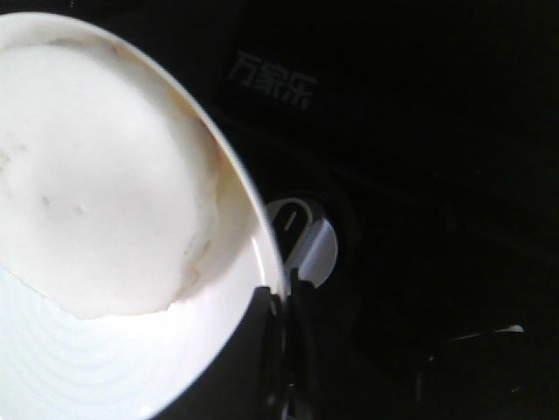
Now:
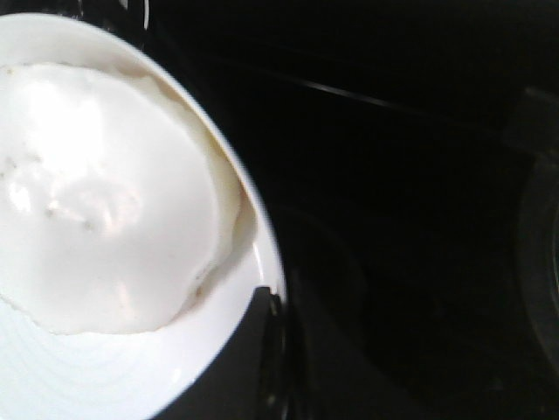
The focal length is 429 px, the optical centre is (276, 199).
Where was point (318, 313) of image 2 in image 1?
on the gripper
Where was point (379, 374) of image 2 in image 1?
on the gripper
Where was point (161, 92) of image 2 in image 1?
moved
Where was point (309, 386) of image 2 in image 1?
on the gripper
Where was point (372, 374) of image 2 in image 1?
on the gripper
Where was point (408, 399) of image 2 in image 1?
on the gripper
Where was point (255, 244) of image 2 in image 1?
moved
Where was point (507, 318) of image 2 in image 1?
out of view
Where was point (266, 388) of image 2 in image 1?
on the gripper
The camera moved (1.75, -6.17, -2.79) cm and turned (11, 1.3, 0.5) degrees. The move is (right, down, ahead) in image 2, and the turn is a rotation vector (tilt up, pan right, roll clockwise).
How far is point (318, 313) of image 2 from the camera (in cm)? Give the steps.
Same point in image 1: it moves with the camera, so can't triangulate
Depth ≈ 9.5 cm
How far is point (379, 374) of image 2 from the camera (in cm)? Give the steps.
Same point in image 1: it moves with the camera, so can't triangulate
Depth ≈ 7.1 cm
